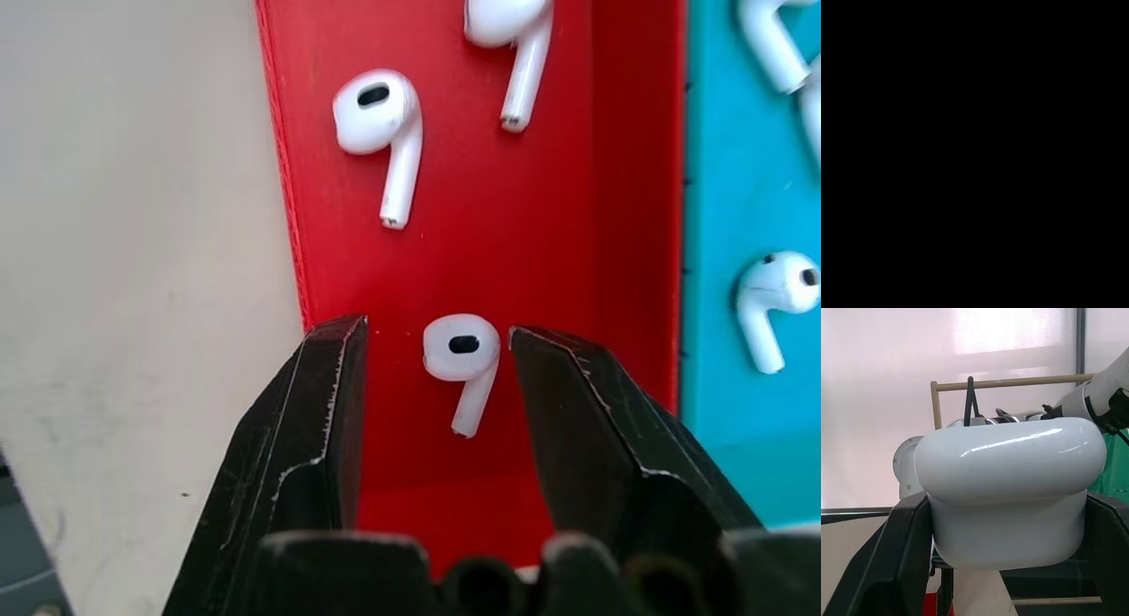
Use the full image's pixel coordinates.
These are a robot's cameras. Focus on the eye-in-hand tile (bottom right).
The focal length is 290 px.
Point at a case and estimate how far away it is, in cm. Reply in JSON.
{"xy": [1007, 491], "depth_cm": 7.7}
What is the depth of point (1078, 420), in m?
0.081
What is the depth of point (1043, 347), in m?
1.067
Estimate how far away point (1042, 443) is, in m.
0.075
